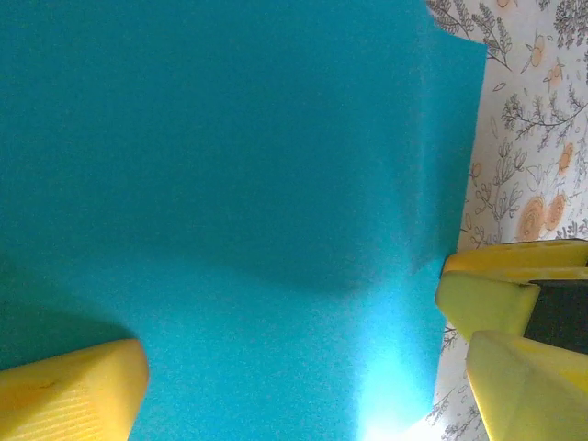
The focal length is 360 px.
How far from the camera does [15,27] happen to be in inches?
2.54

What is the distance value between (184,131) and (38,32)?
0.03 m

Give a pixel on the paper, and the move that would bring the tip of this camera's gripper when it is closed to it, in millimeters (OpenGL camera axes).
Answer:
(239, 184), offset (-18, 44, -5)

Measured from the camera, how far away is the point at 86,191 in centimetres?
7.7

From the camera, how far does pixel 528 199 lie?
22.0 centimetres

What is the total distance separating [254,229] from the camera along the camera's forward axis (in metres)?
0.10

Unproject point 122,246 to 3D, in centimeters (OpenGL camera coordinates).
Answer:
(-4.1, -0.6, -8.4)

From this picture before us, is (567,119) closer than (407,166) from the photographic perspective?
No

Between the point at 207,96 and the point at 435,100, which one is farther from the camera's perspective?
the point at 435,100

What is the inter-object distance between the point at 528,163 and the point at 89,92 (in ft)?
0.74

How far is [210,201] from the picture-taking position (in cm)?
9.4

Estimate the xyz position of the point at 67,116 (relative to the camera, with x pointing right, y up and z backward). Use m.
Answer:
(-0.047, 0.021, -0.072)

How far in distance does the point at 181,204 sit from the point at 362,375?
0.370 ft

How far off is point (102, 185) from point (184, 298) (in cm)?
3.6

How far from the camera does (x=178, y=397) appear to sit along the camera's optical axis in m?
0.10

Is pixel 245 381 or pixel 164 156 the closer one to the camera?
pixel 164 156

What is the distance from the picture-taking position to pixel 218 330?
0.11 m

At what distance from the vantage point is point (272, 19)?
0.304ft
